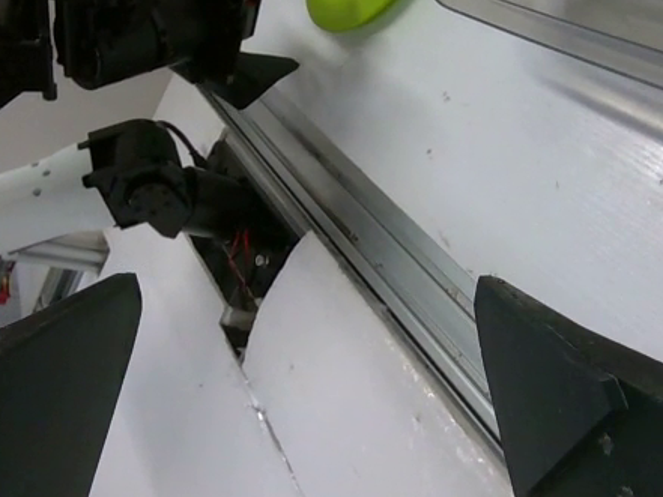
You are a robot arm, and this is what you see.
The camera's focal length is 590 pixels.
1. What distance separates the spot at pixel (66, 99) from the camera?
73.3 centimeters
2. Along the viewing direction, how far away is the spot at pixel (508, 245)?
35.4 centimeters
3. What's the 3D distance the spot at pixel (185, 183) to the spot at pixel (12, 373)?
42.1 centimeters
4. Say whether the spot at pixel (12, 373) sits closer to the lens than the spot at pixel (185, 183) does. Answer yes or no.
yes
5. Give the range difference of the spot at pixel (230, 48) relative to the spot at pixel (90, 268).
-37.9 centimeters
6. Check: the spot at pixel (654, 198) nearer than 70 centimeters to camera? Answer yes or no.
yes
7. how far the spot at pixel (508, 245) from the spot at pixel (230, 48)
26.5 centimeters
